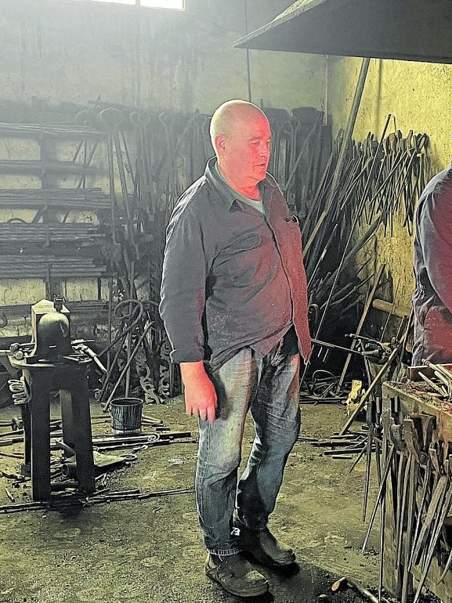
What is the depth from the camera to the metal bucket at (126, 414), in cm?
544.1
